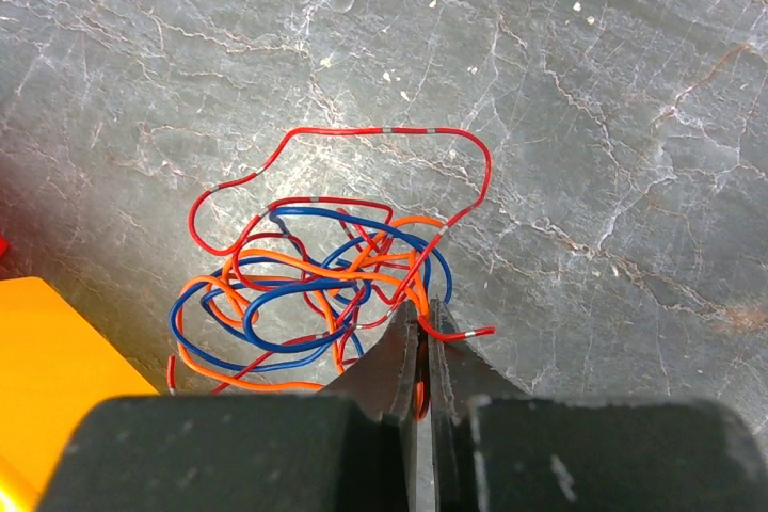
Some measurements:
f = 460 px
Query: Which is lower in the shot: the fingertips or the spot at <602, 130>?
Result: The fingertips
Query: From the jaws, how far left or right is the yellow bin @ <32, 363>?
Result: Left 14.9 cm
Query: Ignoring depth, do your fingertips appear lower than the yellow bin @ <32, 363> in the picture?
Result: No
